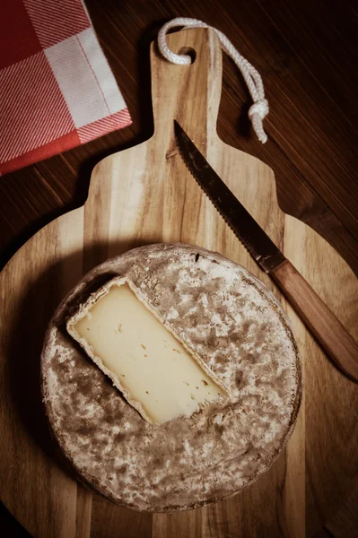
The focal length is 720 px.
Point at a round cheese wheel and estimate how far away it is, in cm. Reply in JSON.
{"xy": [197, 438], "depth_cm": 46.9}
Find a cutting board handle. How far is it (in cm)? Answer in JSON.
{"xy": [187, 86], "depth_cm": 54.1}
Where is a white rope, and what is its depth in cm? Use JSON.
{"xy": [236, 57], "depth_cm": 55.5}
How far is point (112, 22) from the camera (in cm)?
57.4
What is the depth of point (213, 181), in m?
0.53
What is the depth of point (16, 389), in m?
0.51
